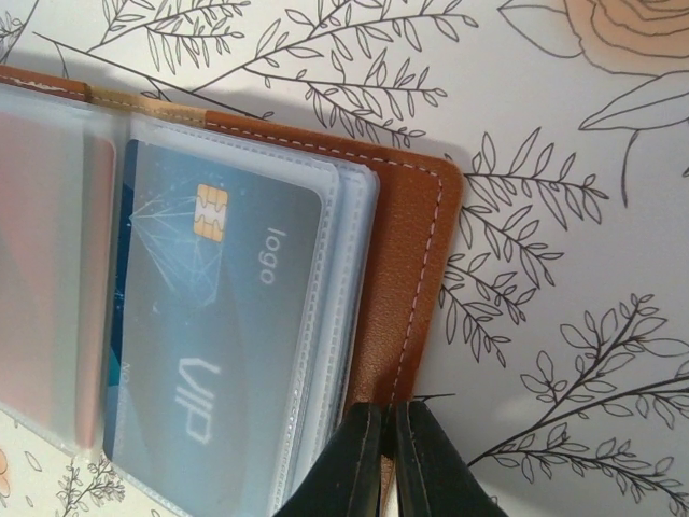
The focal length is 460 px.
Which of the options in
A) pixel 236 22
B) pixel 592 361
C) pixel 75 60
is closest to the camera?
pixel 592 361

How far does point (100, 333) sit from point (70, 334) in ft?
0.04

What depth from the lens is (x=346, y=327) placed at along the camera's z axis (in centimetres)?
9.1

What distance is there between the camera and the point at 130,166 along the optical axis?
11.0 centimetres

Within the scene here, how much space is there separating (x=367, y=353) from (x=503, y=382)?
0.03 metres

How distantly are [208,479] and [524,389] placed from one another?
0.08 metres

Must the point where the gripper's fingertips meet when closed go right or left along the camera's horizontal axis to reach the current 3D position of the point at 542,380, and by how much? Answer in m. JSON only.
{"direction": "right", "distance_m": 0.025}

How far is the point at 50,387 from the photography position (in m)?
0.14

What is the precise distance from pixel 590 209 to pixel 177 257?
0.09 metres

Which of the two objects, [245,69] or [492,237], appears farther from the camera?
[245,69]

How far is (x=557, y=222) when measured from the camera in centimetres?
7.7

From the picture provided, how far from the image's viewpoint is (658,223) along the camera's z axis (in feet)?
0.23

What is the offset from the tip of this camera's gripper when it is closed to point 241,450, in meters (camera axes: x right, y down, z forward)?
(-0.033, 0.008, 0.011)

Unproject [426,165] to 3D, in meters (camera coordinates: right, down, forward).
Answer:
(0.015, -0.017, 0.085)

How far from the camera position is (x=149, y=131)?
0.348ft

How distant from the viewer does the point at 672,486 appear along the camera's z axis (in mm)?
72

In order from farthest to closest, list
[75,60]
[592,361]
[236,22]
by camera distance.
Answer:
[75,60] → [236,22] → [592,361]

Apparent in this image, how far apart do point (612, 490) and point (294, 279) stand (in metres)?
0.07

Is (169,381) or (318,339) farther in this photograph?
(169,381)

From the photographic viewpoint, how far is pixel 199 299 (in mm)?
105

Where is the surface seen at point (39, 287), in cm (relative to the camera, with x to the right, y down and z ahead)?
(-8.3, 0.8, 13.3)

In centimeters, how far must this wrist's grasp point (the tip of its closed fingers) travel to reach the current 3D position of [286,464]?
2.5

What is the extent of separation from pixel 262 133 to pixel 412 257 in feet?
0.14

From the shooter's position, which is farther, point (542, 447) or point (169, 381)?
point (169, 381)

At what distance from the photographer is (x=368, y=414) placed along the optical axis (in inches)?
3.38

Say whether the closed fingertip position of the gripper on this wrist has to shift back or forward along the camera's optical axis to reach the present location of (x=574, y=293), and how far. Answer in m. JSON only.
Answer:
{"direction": "back", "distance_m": 0.018}

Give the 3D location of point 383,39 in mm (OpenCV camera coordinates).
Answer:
(8, -42, 88)
